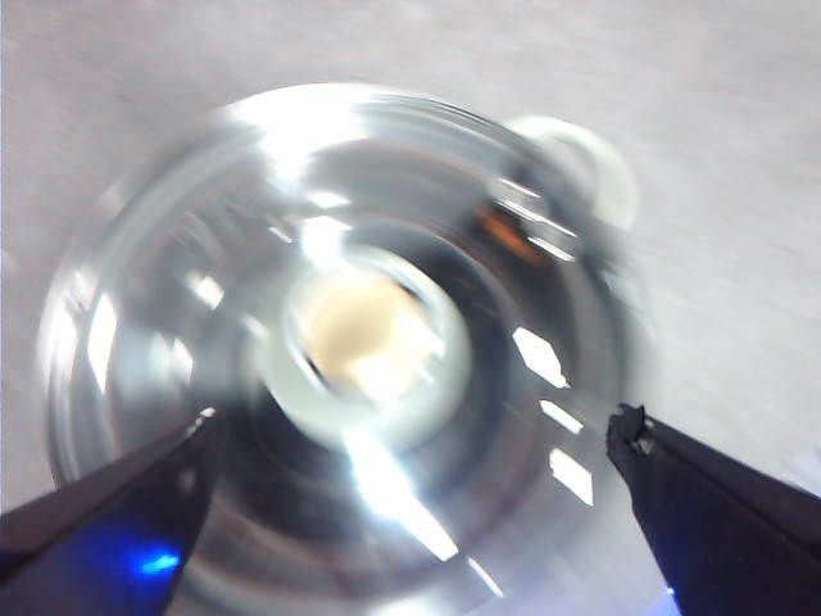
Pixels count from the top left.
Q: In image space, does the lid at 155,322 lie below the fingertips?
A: no
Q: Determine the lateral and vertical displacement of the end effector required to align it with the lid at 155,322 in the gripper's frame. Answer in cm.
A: 11.8 cm to the left / 2.5 cm down
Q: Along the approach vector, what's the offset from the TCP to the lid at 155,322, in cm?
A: 12.7 cm
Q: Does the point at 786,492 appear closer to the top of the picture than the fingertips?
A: no
